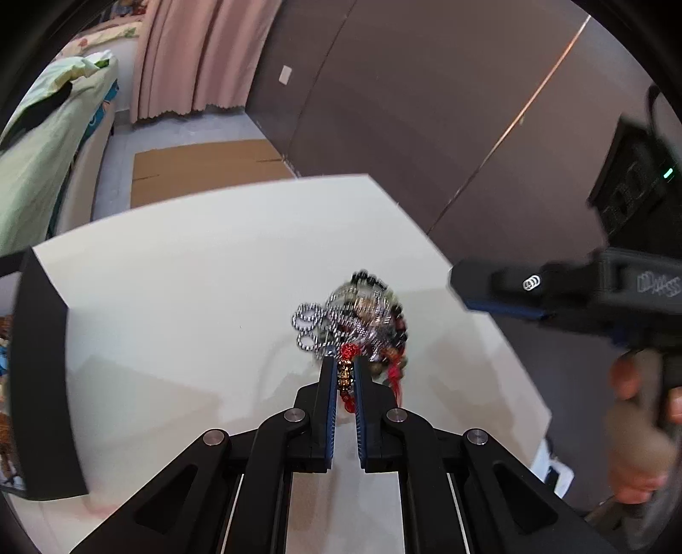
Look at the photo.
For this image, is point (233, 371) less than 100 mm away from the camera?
no
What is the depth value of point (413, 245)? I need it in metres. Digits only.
0.256
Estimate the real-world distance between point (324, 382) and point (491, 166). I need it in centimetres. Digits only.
59.0
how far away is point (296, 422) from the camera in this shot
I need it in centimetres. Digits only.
7.3
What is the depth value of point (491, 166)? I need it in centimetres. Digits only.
46.1
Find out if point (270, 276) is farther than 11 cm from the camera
yes
